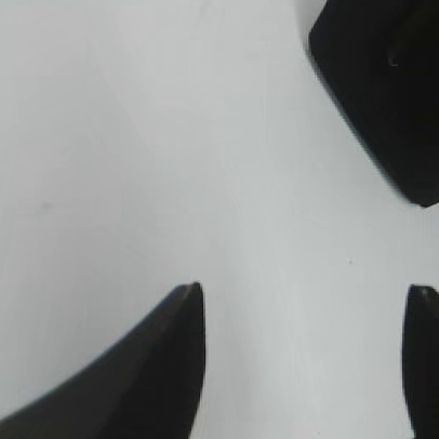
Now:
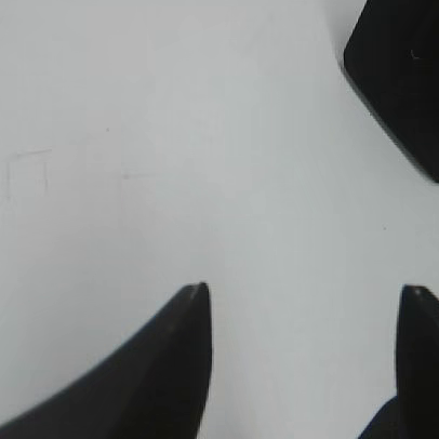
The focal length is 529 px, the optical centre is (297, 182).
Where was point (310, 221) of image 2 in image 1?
[267, 257]
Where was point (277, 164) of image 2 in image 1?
[228, 184]
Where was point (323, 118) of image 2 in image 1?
[283, 119]
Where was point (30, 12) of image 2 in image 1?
out of view
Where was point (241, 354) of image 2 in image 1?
hidden
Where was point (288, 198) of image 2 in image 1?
[241, 229]
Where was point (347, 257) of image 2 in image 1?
[308, 303]
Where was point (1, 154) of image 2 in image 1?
out of view
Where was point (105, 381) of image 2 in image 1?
on the gripper
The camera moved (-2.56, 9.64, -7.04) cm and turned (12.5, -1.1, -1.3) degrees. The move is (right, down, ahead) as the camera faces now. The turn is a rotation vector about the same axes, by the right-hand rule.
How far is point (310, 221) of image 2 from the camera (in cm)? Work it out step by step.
In image 1: (267, 257)
Lens distortion: small
With the camera's turn undone = (267, 257) rotated by (-12.5, 1.1, 1.3) degrees = (273, 380)
Shift in y = 380 - 221 = 159 px
Pixels from centre = 380 - 182 = 198 px
Depth = (focal length × move down - pixels from centre × move ahead) / shift = (529 × 9.64 - 198 × (-7.04)) / 159 = (5099.56 - (-1393.92)) / 159 = 6493.48 / 159 = 40.8 cm
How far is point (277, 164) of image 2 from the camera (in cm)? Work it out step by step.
In image 1: (228, 184)
Lens distortion: small
With the camera's turn undone = (228, 184) rotated by (-12.5, 1.1, 1.3) degrees = (235, 300)
Shift in y = 300 - 164 = 136 px
Pixels from centre = 300 - 182 = 118 px
Depth = (focal length × move down - pixels from centre × move ahead) / shift = (529 × 9.64 - 118 × (-7.04)) / 136 = (5099.56 - (-830.72)) / 136 = 5930.28 / 136 = 43.6 cm
